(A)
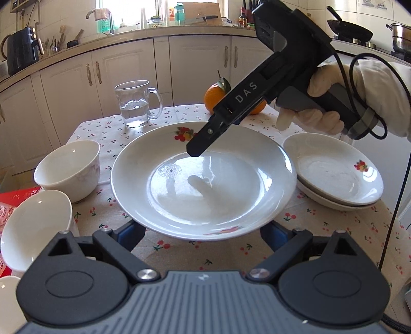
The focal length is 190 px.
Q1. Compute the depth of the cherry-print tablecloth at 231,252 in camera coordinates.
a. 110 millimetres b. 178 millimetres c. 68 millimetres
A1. b. 178 millimetres

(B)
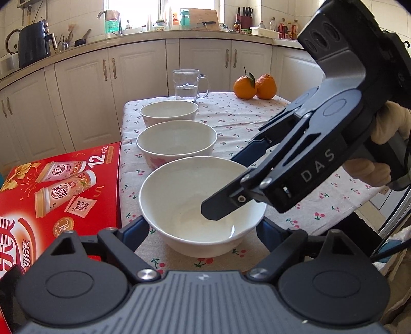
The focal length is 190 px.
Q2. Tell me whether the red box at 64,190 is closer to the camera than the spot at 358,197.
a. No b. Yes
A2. a. No

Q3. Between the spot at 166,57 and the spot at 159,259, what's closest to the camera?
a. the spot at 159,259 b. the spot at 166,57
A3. a. the spot at 159,259

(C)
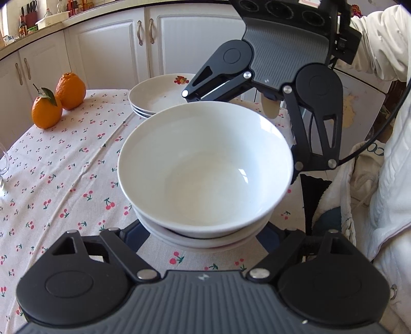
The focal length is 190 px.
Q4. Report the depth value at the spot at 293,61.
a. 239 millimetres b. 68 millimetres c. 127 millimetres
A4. c. 127 millimetres

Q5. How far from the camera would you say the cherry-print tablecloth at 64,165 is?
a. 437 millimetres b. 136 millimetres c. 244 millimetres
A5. c. 244 millimetres

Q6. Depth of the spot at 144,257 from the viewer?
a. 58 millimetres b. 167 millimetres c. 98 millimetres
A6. b. 167 millimetres

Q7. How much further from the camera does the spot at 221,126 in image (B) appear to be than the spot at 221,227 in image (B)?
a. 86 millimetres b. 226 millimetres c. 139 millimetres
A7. b. 226 millimetres

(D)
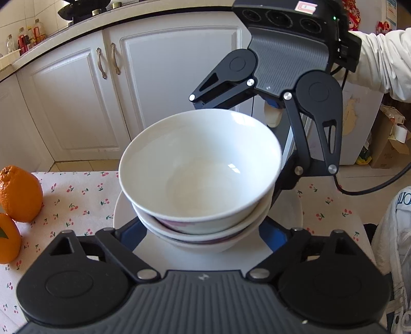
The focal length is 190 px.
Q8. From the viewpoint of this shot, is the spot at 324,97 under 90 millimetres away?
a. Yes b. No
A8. b. No

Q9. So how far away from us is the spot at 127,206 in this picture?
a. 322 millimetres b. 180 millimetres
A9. b. 180 millimetres

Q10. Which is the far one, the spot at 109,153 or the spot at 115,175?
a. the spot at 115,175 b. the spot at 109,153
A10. b. the spot at 109,153

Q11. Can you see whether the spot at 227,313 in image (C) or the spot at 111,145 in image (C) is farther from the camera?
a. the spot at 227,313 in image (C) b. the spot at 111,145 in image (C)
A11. b. the spot at 111,145 in image (C)

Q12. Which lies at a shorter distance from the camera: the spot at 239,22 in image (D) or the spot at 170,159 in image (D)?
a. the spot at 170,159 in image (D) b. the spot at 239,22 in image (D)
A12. a. the spot at 170,159 in image (D)

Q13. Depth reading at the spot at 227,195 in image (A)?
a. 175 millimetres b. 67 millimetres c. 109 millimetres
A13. a. 175 millimetres

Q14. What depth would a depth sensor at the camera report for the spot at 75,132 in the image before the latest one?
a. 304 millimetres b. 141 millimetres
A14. a. 304 millimetres

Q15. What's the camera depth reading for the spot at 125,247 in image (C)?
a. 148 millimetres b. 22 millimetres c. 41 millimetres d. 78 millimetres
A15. d. 78 millimetres

